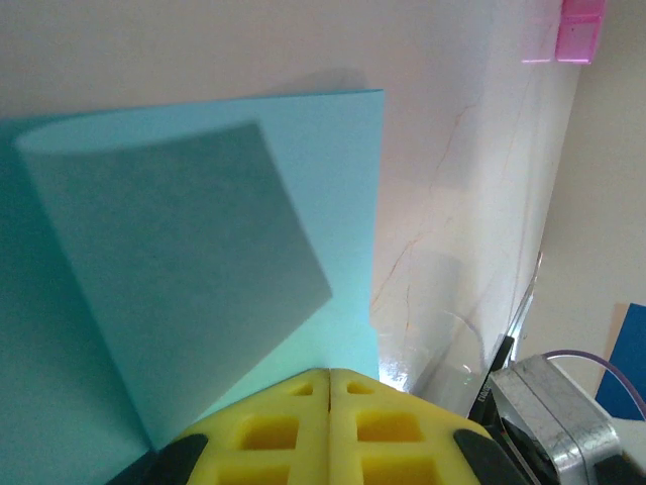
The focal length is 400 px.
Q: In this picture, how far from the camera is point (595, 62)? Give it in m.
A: 0.478m
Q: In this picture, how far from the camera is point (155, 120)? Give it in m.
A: 0.049m
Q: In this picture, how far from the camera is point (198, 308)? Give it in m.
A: 0.062m
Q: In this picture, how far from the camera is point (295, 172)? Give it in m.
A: 0.073m
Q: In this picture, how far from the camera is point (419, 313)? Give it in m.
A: 0.159m
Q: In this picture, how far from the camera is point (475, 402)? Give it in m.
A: 0.372m
